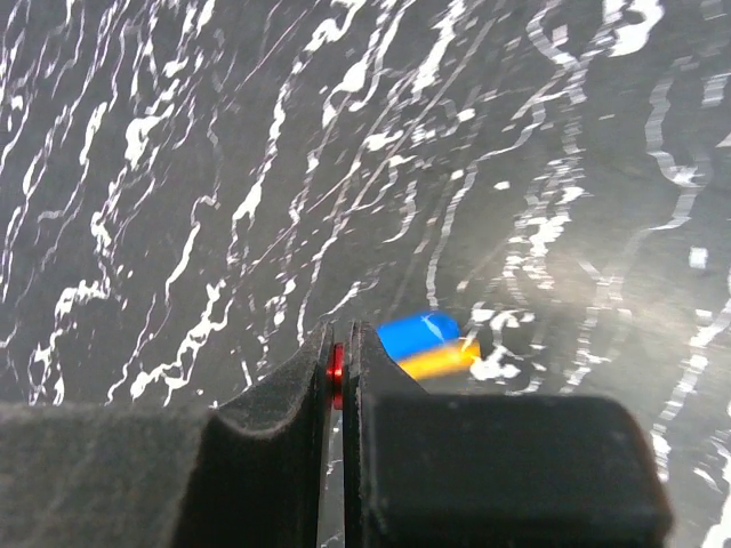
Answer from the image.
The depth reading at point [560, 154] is 244 millimeters.
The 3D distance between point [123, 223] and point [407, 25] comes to 257 millimeters.
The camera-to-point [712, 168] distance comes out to 219 millimeters.
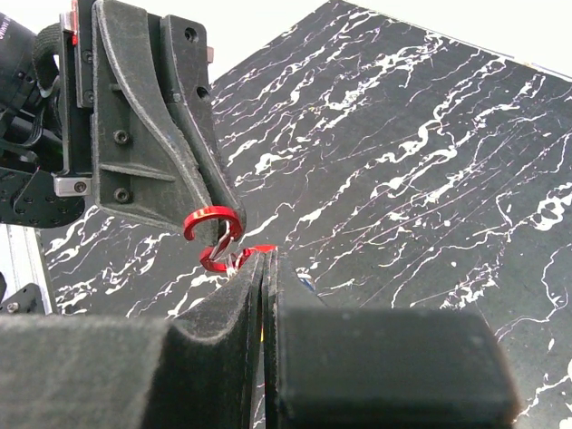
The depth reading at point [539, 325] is 312 millimeters.
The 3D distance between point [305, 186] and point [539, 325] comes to 289 millimeters.
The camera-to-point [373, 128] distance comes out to 496 millimeters.
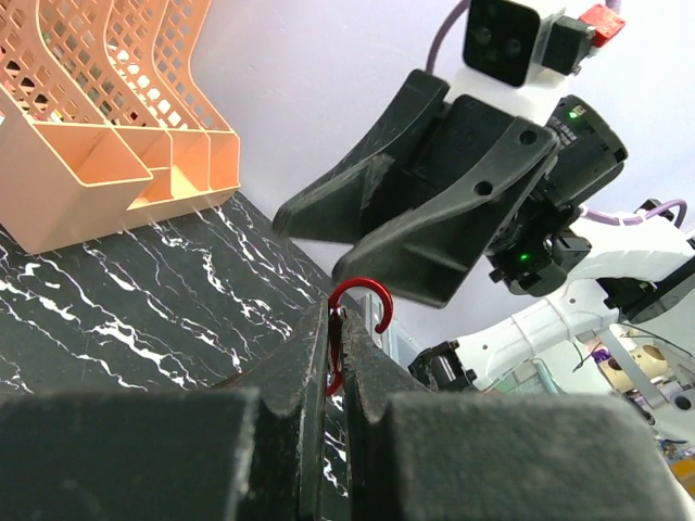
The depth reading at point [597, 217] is 393 millimeters.
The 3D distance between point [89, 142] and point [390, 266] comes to 333 millimeters.
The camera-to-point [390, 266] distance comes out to 195 millimeters.
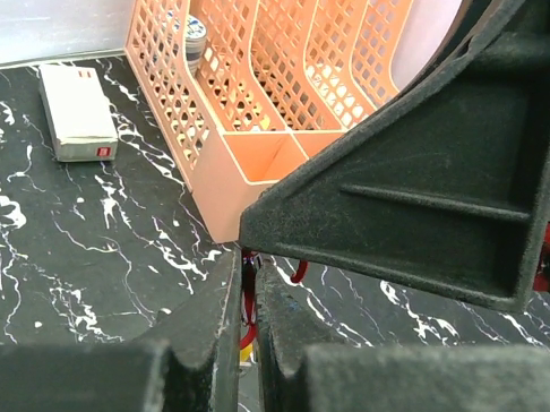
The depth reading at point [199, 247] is 421 millimeters.
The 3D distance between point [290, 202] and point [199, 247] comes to 301 millimeters.
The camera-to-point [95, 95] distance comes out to 445 millimeters.
